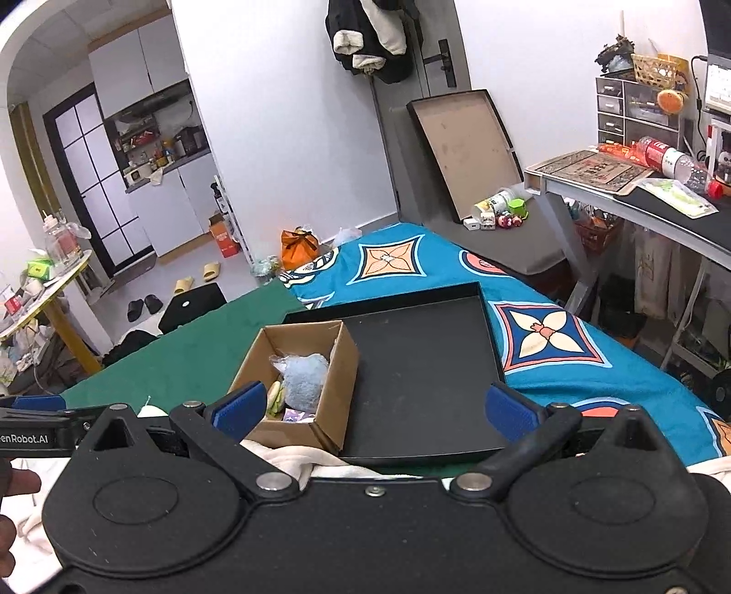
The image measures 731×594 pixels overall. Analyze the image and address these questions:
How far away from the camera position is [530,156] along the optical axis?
95.2 centimetres

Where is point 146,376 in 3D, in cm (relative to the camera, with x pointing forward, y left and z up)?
(64.6, 53.1, -17.7)

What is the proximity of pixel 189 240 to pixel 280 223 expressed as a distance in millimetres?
1283

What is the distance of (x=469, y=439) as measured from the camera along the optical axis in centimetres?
39.6

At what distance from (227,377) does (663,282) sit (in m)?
0.944

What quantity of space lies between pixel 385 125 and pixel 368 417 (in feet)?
5.241

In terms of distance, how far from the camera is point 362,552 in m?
0.040

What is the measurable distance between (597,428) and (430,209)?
94.8cm

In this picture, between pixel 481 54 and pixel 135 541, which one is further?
pixel 481 54

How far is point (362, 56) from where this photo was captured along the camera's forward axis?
1.090m

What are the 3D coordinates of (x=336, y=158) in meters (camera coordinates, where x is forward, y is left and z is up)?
(1.648, 0.200, 0.736)

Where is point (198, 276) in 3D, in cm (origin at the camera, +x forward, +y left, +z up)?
(203.1, 116.7, 16.1)

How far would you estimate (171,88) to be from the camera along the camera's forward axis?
191.3 centimetres

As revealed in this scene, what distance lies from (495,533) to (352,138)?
1.821m

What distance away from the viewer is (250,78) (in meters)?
1.248

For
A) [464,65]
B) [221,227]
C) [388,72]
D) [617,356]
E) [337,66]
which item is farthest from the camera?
[221,227]

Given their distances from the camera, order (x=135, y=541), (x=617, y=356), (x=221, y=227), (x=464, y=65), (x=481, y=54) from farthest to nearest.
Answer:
(x=221, y=227), (x=464, y=65), (x=481, y=54), (x=617, y=356), (x=135, y=541)

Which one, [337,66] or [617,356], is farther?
[337,66]

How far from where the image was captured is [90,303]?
7.217ft

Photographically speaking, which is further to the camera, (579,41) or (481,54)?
(481,54)

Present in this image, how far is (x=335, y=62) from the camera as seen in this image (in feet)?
4.513

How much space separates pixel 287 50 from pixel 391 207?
3.482 feet

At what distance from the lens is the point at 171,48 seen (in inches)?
67.65
